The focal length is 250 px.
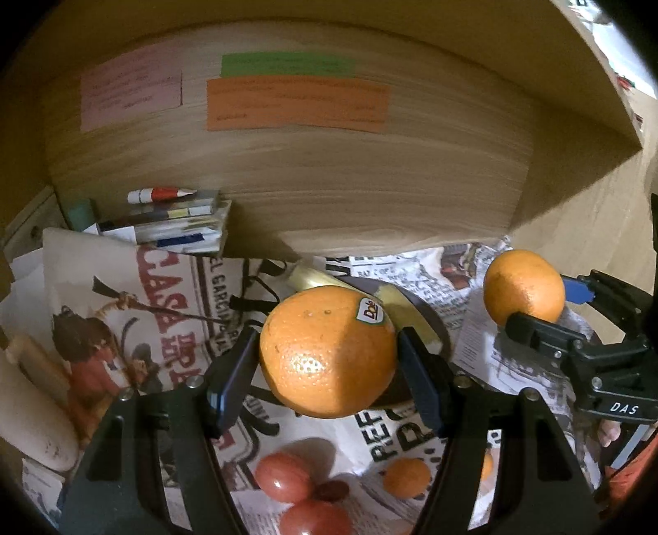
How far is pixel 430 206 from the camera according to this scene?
35.4 centimetres

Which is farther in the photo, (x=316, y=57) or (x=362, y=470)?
(x=316, y=57)

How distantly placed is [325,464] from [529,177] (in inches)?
20.92

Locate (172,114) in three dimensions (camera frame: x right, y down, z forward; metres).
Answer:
(-0.170, -0.166, 0.198)

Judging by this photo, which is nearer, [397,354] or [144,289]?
[397,354]

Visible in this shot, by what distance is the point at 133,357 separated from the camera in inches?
7.41

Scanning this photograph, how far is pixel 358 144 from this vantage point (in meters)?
0.276

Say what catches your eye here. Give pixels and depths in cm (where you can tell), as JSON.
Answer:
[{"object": "Dole sticker", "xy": [371, 312], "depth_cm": 10.7}, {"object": "wooden panel", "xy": [370, 185], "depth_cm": 31.3}, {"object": "marker", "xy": [160, 194], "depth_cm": 23.1}, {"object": "dark plate", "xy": [438, 330]}, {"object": "small mandarin", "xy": [406, 478]}]

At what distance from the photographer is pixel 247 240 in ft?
1.045

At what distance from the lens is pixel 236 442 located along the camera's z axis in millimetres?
171

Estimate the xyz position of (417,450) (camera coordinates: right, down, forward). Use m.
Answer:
(0.080, 0.166, 0.175)

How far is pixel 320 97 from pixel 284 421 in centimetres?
32.5

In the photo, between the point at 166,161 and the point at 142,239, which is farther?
the point at 166,161

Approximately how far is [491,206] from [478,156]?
10.8 cm

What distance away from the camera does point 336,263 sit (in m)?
0.357

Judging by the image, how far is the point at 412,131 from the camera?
0.904ft

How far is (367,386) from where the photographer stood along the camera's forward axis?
92 millimetres

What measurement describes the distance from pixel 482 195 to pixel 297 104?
0.323 metres
